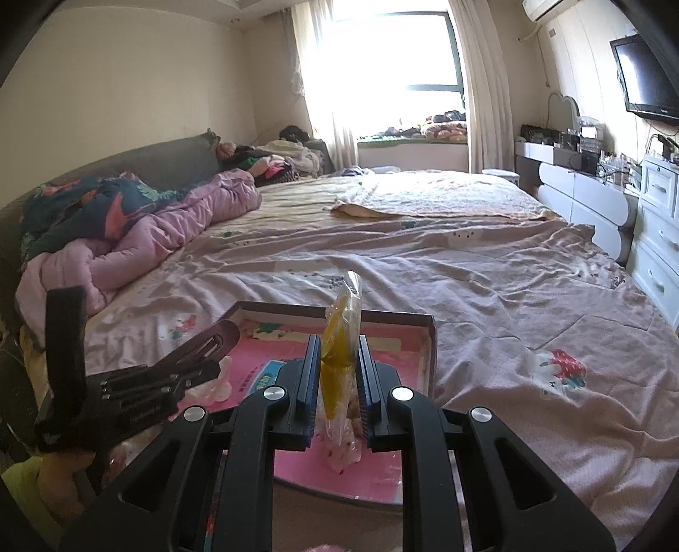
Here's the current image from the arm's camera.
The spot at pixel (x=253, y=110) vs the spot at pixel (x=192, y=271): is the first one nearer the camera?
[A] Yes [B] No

B

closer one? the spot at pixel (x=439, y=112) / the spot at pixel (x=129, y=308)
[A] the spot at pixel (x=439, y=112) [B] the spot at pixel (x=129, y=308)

B

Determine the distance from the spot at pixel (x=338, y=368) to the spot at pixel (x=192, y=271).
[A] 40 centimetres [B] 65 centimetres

B

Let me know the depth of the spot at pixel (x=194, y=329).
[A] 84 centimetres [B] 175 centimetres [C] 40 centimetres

C

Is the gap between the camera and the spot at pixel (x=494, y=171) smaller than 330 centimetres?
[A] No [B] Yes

B

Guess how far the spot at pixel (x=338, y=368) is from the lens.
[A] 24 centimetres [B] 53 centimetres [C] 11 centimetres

C

